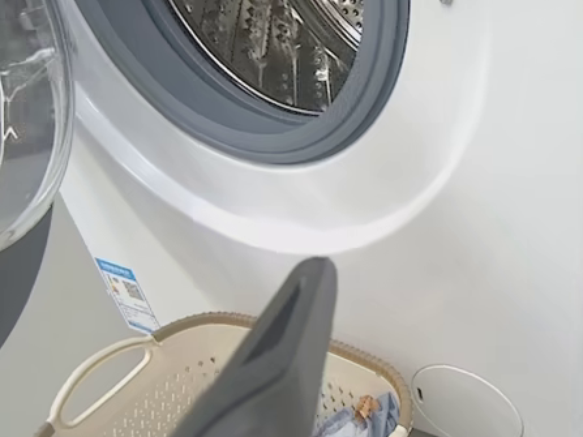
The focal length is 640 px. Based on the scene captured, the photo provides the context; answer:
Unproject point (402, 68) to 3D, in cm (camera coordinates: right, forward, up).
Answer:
(7.2, 41.8, 9.9)

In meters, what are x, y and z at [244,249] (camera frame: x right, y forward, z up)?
(-0.040, 0.618, -0.028)

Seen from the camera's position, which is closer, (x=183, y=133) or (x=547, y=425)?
(x=547, y=425)

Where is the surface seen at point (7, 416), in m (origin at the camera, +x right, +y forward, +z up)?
(-0.307, 0.810, -0.218)

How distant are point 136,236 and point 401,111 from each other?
0.38m

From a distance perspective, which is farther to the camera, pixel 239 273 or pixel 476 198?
pixel 239 273

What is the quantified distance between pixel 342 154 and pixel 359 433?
227mm

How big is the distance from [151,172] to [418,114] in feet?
1.01

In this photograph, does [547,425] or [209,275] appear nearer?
[547,425]

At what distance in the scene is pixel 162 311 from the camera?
30.68 inches

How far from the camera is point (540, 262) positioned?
0.41 m

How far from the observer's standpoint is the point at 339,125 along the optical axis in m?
0.48

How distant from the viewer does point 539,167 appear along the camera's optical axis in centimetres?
37.2

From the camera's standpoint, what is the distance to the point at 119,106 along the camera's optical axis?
0.64 metres

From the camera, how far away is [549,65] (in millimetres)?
332

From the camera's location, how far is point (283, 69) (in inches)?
24.85

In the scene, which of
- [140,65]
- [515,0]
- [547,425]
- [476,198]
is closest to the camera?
[515,0]

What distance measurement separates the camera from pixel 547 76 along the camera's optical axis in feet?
1.10

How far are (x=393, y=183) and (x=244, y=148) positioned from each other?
147 mm

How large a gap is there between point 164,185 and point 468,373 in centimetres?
33.0

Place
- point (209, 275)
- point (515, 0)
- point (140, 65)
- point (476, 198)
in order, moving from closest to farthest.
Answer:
point (515, 0) < point (476, 198) < point (140, 65) < point (209, 275)

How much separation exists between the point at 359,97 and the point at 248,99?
0.581 feet

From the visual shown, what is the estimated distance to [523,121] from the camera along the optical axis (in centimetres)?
36.1
